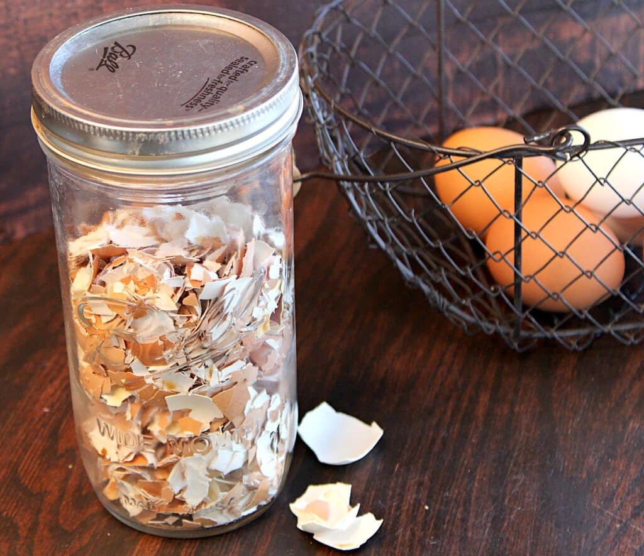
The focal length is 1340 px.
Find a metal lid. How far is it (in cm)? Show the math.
Location: (165, 90)
Opposite edges: (33, 98), (296, 82)
Size in the image = √((296 - 33)² + (98 - 82)²) = 263 px
Physical size ≈ 8.7 cm
Depth = focal length · physical size / size in the image = 1340 · 8.7 / 263 = 44.3 cm
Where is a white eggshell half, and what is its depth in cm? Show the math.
Location: (338, 435)
Opposite edges: (299, 425), (375, 445)
Size in the image = √((375 - 299)² + (445 - 425)²) = 79 px
Physical size ≈ 3.1 cm
Depth = focal length · physical size / size in the image = 1340 · 3.1 / 79 = 52.6 cm
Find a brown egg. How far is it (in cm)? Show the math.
Location: (551, 262)
Opposite edges: (488, 235), (622, 276)
Size in the image = √((622 - 488)² + (276 - 235)²) = 140 px
Physical size ≈ 5.8 cm
Depth = focal length · physical size / size in the image = 1340 · 5.8 / 140 = 55.5 cm
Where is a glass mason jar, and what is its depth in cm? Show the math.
Location: (175, 257)
Opposite edges: (159, 9), (194, 534)
Size in the image = √((194 - 159)² + (534 - 9)²) = 526 px
Physical size ≈ 18.1 cm
Depth = focal length · physical size / size in the image = 1340 · 18.1 / 526 = 46.1 cm
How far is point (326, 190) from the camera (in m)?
0.665
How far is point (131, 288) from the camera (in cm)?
44.8
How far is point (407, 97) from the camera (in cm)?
68.8
